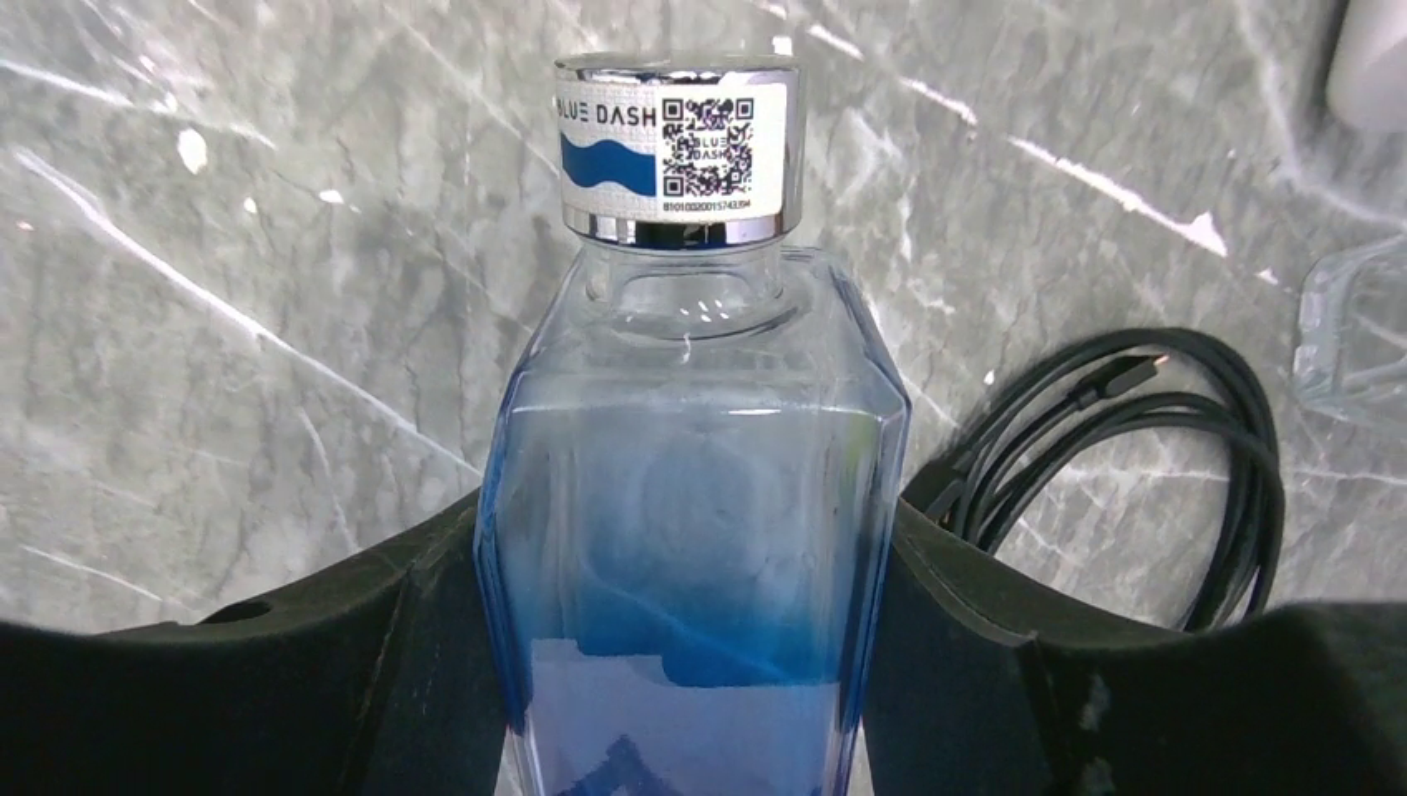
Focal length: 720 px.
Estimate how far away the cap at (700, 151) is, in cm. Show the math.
Real span: about 2.9 cm
Opposite edges: (561, 150), (801, 152)
Span in pixels = sqrt((801 - 561)^2 + (152 - 150)^2) = 240 px
Distance = focal length * real span / span in pixels = 720 * 2.9 / 240 = 8.7 cm
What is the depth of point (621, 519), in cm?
8.8
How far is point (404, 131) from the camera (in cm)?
17.1
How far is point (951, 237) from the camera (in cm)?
21.9
